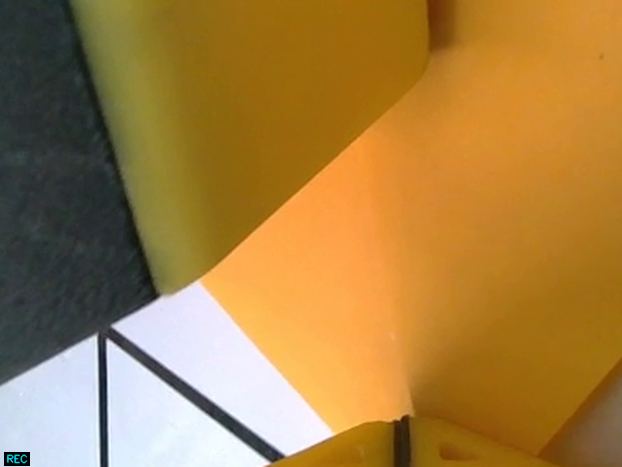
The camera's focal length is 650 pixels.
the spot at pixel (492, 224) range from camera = 79 millimetres
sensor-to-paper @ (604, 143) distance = 67 millimetres
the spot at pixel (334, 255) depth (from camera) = 99 millimetres
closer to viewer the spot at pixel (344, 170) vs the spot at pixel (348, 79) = the spot at pixel (348, 79)
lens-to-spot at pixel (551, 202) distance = 73 millimetres
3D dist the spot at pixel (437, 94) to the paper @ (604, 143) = 22 millimetres
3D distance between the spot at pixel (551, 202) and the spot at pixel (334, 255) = 37 millimetres
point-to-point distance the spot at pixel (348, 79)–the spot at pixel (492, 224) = 28 millimetres
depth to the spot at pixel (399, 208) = 88 millimetres
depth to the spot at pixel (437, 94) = 80 millimetres
